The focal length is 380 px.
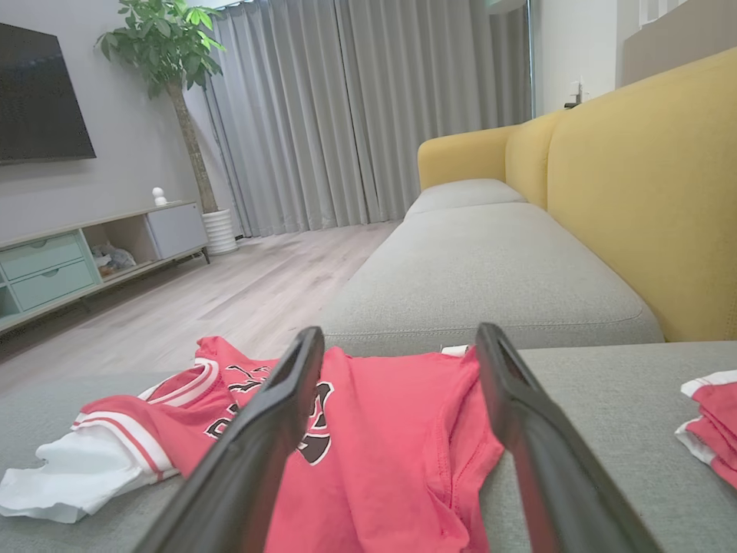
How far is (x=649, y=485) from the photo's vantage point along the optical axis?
0.201 m

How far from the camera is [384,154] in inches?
139.75

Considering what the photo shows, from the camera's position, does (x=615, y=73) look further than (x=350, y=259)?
No

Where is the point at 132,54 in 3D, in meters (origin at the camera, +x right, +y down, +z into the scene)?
(-1.671, -1.569, 2.863)

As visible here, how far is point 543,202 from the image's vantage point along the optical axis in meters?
1.489

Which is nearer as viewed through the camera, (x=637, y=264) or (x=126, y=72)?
(x=637, y=264)

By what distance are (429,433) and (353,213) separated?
11.754 feet

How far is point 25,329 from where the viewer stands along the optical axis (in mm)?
2155

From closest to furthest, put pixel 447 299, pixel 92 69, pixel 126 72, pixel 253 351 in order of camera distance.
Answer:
pixel 447 299
pixel 253 351
pixel 92 69
pixel 126 72

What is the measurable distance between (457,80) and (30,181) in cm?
303.3

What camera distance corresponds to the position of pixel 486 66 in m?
3.171

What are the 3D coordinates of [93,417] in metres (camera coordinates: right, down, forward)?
(-0.232, 0.119, 0.321)

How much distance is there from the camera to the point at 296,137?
3674mm

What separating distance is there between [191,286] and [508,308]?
7.556 feet

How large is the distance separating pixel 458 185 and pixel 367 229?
4.125 feet

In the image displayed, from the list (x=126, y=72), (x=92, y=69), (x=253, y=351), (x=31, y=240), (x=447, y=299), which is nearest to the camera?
(x=447, y=299)

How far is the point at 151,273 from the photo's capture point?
9.880 feet

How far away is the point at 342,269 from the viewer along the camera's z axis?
7.443 ft

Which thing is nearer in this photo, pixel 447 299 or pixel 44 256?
pixel 447 299

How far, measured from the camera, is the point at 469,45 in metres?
3.154

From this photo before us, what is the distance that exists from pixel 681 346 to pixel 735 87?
33.5cm

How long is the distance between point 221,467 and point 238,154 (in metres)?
4.142

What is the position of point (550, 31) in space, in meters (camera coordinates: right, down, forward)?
(1.140, -1.542, 2.386)
